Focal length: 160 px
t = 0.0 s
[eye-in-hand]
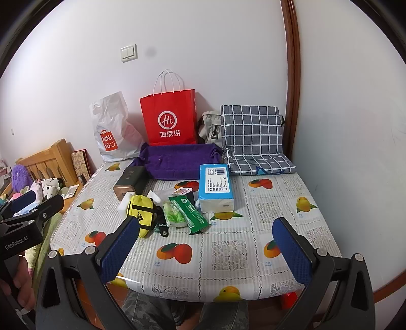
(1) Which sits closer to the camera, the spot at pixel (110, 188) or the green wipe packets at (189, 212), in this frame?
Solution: green wipe packets at (189, 212)
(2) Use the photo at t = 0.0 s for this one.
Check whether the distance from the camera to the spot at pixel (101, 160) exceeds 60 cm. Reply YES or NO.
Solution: YES.
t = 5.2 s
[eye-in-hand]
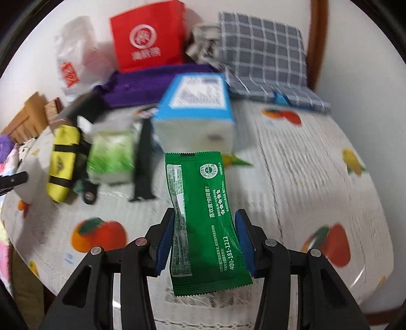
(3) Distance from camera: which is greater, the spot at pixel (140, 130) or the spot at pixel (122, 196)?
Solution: spot at pixel (140, 130)
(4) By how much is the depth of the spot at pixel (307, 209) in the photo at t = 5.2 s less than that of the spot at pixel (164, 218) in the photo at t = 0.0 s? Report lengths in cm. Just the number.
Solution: 24.3
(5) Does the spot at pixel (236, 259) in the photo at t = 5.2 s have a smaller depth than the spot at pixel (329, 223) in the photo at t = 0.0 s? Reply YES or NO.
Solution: YES.
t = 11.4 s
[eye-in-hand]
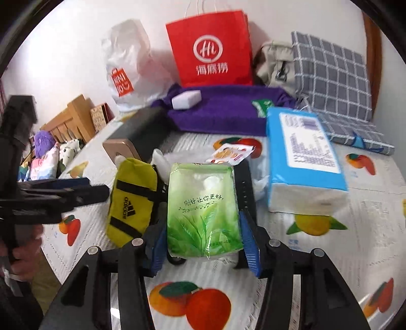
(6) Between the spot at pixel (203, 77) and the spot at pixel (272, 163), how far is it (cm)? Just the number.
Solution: 39.2
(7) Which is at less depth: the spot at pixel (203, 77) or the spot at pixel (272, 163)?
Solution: spot at pixel (272, 163)
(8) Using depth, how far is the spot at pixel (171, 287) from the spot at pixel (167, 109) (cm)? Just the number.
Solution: 39.4
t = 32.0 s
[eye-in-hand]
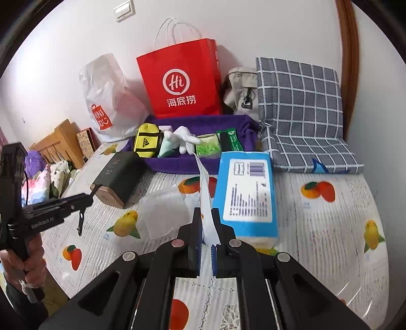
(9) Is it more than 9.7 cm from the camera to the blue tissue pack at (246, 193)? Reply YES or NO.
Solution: YES.
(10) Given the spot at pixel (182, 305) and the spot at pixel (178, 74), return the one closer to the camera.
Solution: spot at pixel (182, 305)
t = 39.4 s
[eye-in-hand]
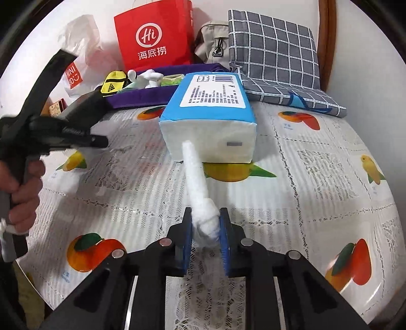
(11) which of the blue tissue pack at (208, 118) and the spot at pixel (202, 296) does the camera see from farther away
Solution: blue tissue pack at (208, 118)
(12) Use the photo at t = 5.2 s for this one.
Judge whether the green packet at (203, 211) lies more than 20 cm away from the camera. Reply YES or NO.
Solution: NO.
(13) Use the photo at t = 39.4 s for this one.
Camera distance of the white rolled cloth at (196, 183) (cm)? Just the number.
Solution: 12.7
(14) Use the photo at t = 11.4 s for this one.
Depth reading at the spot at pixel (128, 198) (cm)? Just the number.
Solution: 16.1
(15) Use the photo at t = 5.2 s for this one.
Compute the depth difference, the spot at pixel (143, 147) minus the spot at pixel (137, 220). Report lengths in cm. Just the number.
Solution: 4.3
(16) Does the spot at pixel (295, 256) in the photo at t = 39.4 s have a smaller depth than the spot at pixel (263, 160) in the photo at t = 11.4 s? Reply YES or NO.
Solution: YES.
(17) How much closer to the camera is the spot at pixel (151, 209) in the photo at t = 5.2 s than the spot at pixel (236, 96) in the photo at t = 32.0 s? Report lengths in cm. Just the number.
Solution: 26.9
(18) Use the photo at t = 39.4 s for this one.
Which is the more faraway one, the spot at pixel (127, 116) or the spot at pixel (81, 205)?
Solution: spot at pixel (127, 116)
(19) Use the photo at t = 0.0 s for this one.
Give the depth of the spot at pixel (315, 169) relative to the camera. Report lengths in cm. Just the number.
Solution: 56.9
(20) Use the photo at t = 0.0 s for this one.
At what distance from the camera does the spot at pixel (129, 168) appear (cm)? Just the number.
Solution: 51.3
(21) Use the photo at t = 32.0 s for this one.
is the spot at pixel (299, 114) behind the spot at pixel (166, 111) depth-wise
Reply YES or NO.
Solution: NO.
